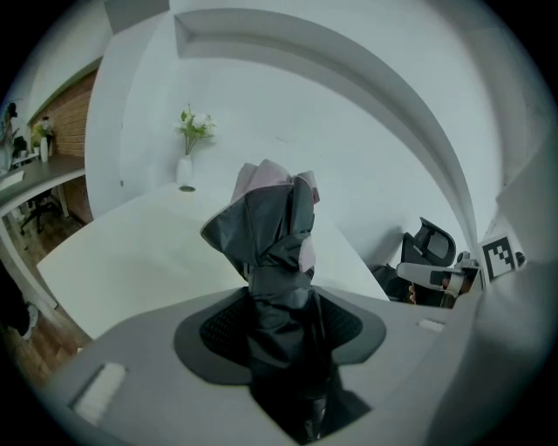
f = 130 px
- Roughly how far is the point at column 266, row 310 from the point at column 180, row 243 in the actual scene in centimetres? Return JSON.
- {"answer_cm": 25.0}
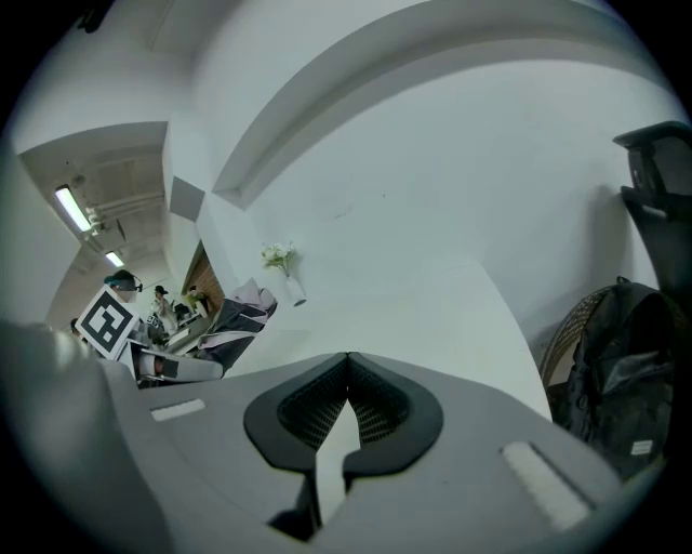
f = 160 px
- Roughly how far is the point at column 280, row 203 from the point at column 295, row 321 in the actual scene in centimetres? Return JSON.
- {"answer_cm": 52.6}
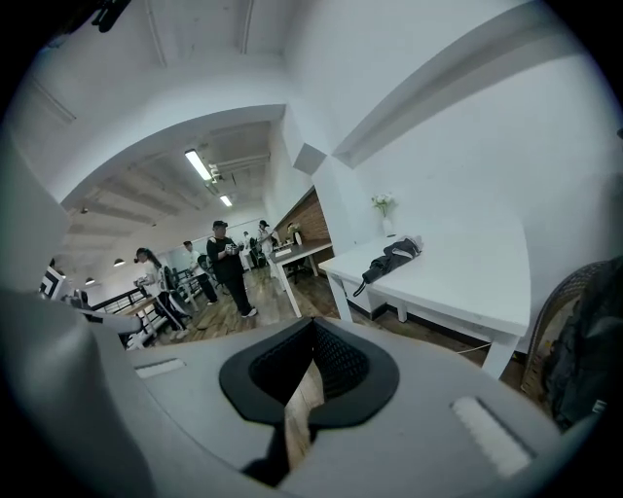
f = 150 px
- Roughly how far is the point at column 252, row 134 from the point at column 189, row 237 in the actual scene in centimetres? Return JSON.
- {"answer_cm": 451.7}
